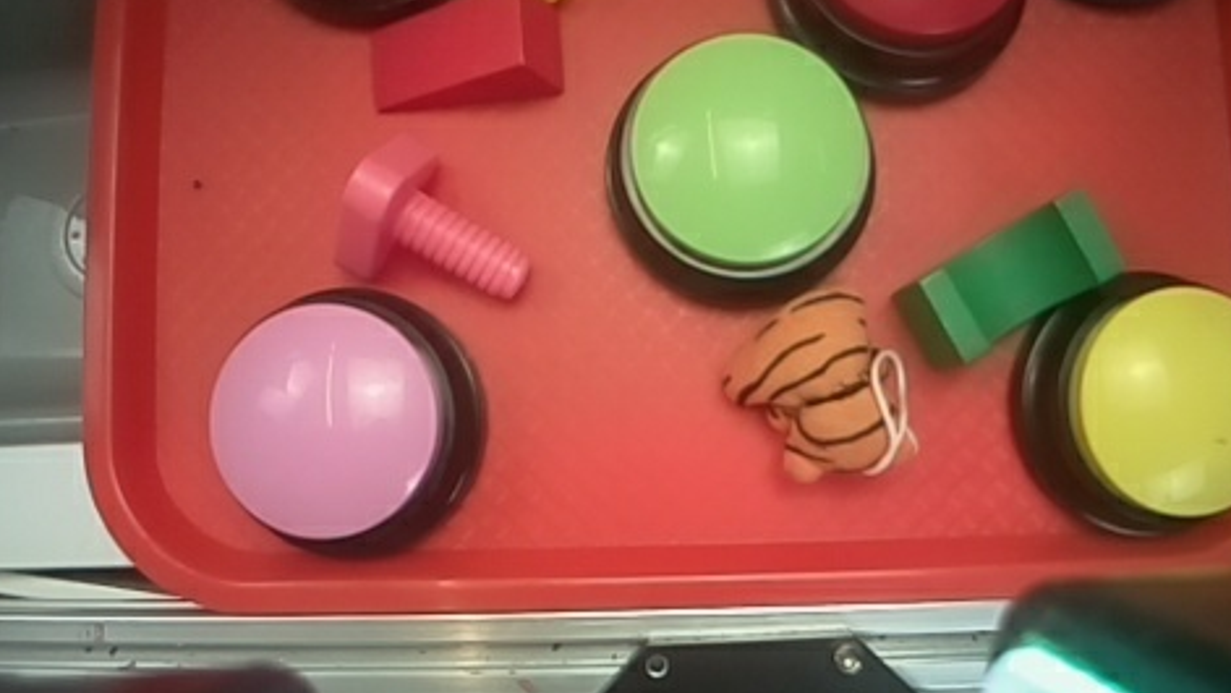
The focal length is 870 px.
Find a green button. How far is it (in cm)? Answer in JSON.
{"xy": [743, 158], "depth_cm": 25.3}
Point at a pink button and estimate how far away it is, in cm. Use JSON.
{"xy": [335, 422], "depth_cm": 25.2}
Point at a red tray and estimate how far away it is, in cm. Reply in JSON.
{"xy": [615, 506], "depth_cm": 28.3}
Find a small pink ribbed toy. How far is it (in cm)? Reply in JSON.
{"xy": [419, 226], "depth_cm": 26.2}
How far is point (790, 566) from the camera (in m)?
0.277
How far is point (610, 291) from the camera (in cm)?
28.6
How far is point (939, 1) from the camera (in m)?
0.262
